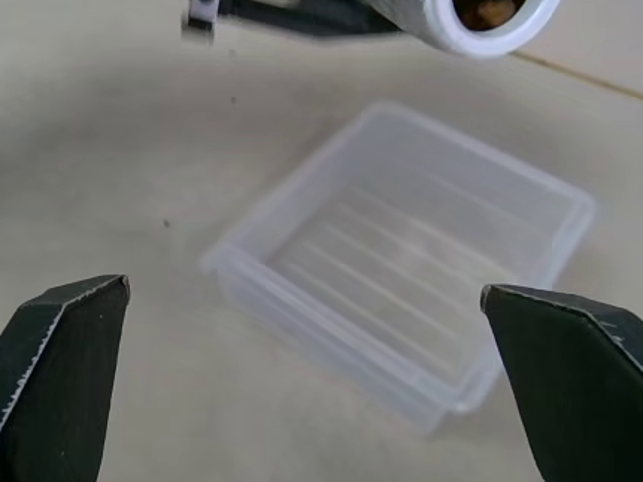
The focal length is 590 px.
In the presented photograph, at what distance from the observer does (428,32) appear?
163mm

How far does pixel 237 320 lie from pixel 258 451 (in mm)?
50

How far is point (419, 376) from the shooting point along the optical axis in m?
0.192

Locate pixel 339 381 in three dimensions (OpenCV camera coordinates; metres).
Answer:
(0.006, 0.049, 0.206)

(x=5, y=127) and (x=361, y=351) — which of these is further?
(x=5, y=127)

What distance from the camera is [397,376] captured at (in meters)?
0.193

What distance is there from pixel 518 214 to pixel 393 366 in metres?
0.099

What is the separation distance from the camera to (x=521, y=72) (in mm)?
332

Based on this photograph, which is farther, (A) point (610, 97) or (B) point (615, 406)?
(A) point (610, 97)

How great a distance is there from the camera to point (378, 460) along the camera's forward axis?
0.190 meters

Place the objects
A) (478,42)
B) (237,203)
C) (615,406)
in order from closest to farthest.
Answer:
(615,406) → (478,42) → (237,203)

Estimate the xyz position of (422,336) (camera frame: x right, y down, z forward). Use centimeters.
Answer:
(3.6, 3.4, 21.6)

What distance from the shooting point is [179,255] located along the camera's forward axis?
0.233 metres

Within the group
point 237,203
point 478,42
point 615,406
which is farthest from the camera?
point 237,203

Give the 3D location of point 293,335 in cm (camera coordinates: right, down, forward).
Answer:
(-1.0, 3.4, 21.4)

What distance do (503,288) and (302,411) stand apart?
4.49 inches

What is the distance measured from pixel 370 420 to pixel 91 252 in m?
0.125

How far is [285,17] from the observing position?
0.649 feet

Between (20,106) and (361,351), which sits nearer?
(361,351)

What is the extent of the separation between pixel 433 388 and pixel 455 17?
111mm

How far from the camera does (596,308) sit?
0.083m

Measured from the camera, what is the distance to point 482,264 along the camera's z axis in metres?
0.242

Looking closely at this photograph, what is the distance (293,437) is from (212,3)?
5.56 inches
